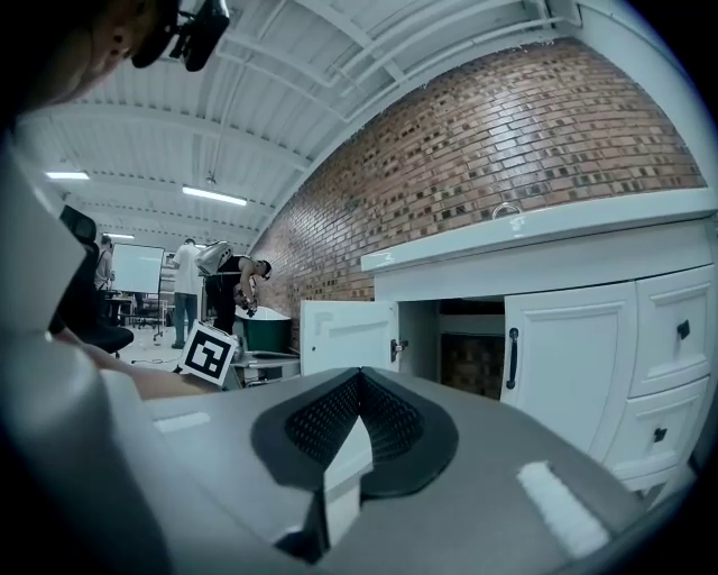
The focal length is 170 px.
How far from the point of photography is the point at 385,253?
17.59 inches

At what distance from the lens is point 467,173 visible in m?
0.703

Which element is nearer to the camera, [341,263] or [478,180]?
[478,180]

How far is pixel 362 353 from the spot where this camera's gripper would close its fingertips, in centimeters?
27.7

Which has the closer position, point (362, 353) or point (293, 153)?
point (362, 353)

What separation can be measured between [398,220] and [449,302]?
582mm

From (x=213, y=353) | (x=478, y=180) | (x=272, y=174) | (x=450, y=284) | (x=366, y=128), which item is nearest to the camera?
(x=213, y=353)

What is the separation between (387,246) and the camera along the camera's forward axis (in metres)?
1.064

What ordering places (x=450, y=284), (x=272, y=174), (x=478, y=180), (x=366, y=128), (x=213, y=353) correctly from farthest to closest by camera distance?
(x=272, y=174), (x=366, y=128), (x=478, y=180), (x=450, y=284), (x=213, y=353)

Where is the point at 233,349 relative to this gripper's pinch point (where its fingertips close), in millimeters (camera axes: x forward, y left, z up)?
(82, 163, -33)

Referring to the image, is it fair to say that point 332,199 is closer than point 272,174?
Yes

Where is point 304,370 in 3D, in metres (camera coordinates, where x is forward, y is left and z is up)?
(0.270, 0.098, -0.147)

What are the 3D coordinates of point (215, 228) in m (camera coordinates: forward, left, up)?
(3.713, 3.995, 1.576)

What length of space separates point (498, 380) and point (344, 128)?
8.374ft

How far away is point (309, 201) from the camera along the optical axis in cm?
197.3

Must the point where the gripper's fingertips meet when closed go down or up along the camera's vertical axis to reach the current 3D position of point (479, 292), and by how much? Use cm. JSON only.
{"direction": "up", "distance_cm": 3.8}

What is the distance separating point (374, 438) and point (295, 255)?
7.406ft

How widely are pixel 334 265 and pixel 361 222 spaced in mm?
441

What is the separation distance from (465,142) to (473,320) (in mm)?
965

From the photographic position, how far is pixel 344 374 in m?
0.097

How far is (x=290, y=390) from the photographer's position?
75 mm

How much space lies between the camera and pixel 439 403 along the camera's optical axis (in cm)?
6.5

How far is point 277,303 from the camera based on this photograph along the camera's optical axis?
2.518 metres

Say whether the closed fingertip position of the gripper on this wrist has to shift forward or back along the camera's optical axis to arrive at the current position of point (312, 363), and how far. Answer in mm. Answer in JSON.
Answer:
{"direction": "forward", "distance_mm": 175}

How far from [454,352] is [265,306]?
10.969ft

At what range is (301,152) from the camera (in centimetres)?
204.8

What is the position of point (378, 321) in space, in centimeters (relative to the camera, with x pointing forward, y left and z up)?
(41.3, -4.4, -9.0)
